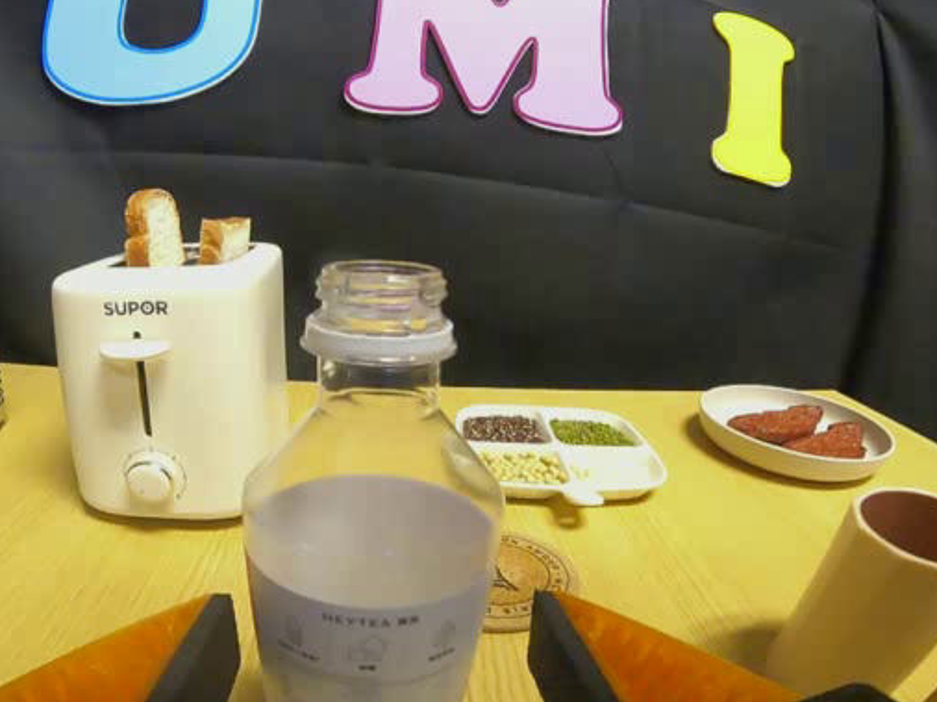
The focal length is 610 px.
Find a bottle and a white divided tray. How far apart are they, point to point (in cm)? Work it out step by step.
Bottle: at (371, 538), depth ≈ 11.2 cm
White divided tray: at (563, 449), depth ≈ 44.2 cm
Difference in the image plane ≈ 13.7 cm
Depth difference = 44.2 - 11.2 = 33.0 cm
Total distance = √(difference in the image plane² + depth difference²) = √(13.7² + 33.0²) = 35.7 cm
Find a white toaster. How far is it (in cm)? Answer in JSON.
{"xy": [171, 380], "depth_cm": 29.5}
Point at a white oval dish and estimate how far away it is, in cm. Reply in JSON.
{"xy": [795, 430], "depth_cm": 48.2}
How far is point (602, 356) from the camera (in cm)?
75.9
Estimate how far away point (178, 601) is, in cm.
25.7
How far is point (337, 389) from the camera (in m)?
0.12
